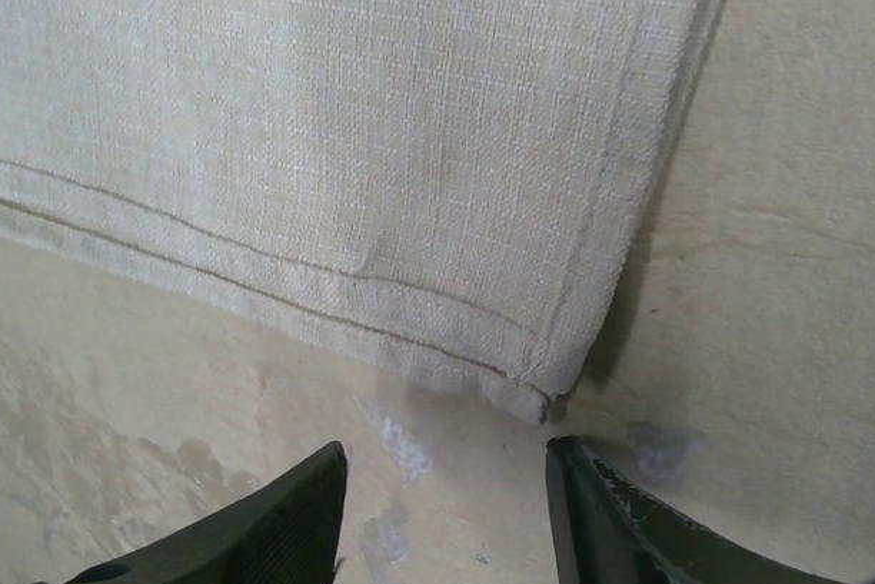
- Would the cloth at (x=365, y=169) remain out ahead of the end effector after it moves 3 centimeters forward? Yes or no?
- yes
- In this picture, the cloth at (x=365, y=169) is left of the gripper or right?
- left
